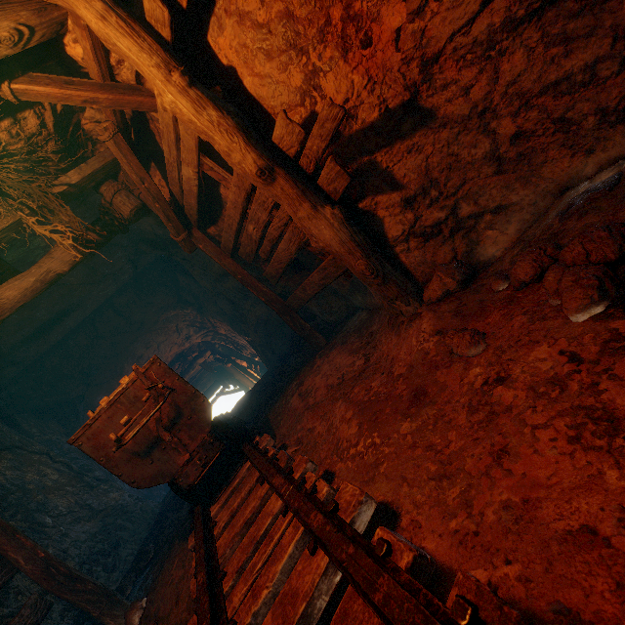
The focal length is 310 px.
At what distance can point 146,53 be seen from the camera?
2.41 m

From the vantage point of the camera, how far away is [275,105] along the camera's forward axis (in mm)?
2566

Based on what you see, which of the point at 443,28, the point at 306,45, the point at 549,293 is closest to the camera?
the point at 549,293

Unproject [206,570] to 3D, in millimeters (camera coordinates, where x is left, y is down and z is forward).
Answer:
(683, 1664, 2014)

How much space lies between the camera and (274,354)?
819cm

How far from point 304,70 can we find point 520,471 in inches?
109

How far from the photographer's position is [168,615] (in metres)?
2.83

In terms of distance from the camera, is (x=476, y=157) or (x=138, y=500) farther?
(x=138, y=500)

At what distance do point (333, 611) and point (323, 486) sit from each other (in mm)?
522

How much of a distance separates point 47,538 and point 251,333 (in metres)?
5.34

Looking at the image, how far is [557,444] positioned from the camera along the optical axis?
1.13m

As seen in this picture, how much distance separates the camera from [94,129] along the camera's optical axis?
416cm

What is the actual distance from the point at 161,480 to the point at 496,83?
4.09 m

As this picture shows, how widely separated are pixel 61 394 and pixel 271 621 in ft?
32.1

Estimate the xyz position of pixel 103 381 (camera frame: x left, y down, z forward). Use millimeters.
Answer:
(6509, 2139, 9711)

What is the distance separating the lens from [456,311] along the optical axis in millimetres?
2332

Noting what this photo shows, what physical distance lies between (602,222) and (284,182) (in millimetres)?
2071

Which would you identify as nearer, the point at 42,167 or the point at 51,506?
the point at 42,167

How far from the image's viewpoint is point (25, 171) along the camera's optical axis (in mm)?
3777

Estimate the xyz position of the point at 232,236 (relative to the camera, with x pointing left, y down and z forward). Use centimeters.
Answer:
(112, -106, 438)

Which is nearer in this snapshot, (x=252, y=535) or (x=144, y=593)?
(x=252, y=535)

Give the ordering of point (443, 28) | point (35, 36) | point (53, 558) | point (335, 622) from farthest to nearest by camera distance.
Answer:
1. point (53, 558)
2. point (35, 36)
3. point (443, 28)
4. point (335, 622)

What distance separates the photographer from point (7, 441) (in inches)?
231
